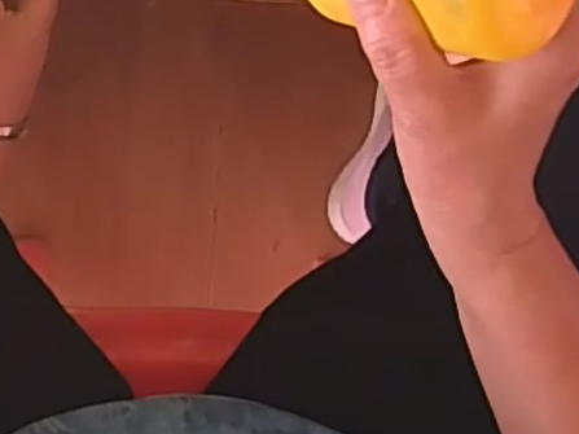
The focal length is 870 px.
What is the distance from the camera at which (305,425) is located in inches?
16.47

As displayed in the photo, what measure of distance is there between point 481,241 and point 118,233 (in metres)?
0.58

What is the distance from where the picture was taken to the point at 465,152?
0.29 m

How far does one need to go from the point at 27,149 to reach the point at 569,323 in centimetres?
58.5

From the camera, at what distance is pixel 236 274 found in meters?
0.87

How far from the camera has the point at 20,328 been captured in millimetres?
514

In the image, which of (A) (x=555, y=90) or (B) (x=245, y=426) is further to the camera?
(B) (x=245, y=426)

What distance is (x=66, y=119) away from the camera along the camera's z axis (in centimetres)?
79.2

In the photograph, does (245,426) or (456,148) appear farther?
(245,426)

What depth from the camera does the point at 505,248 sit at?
12.53 inches

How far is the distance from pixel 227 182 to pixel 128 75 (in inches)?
5.63

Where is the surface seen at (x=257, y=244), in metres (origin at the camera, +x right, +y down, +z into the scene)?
(-0.033, 0.026, 0.869)

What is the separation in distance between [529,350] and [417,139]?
0.09 meters

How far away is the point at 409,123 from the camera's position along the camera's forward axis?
0.951ft

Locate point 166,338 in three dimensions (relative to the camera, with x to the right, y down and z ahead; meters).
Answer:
(-0.079, 0.077, 0.558)

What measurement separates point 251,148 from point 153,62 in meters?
0.13

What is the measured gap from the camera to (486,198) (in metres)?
0.31

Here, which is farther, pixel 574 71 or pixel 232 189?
pixel 232 189

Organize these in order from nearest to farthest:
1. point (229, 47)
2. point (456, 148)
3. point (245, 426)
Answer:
1. point (456, 148)
2. point (245, 426)
3. point (229, 47)

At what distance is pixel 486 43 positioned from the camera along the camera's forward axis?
25.5 cm

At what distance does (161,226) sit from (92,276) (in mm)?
84

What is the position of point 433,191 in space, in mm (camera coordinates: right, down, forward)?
(50, -9, 307)

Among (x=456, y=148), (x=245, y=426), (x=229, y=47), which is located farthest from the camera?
(x=229, y=47)
